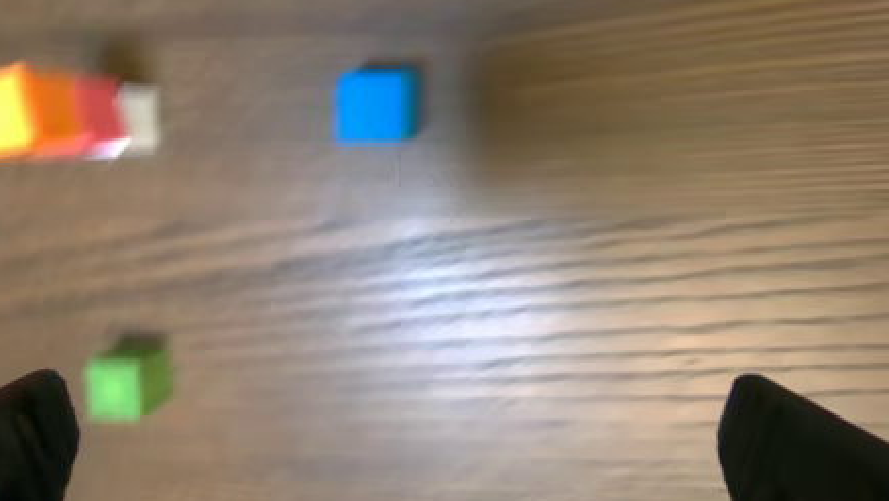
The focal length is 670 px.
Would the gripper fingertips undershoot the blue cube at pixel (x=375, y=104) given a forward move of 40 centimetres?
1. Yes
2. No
2.

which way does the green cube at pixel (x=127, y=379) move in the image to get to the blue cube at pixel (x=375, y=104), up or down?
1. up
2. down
1.

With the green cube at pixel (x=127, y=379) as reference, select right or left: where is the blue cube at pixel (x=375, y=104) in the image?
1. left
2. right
2.

